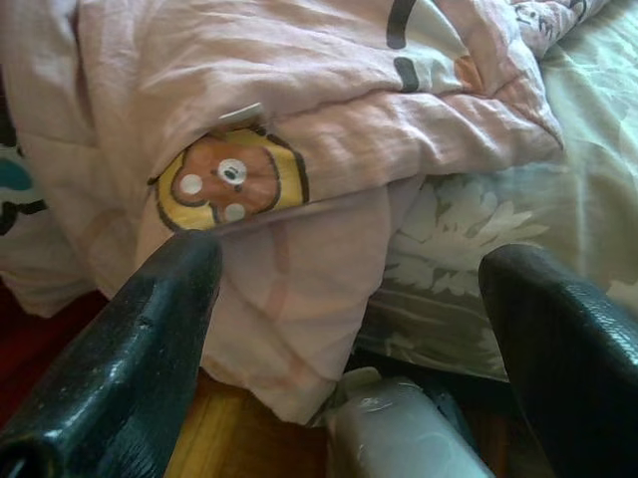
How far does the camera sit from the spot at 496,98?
22.5cm
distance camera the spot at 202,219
18.0cm
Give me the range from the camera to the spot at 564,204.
25.4cm
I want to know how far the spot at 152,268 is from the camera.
7.6cm
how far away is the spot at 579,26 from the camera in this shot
33.3cm
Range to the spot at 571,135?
26.8cm
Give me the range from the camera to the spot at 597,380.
6.0cm
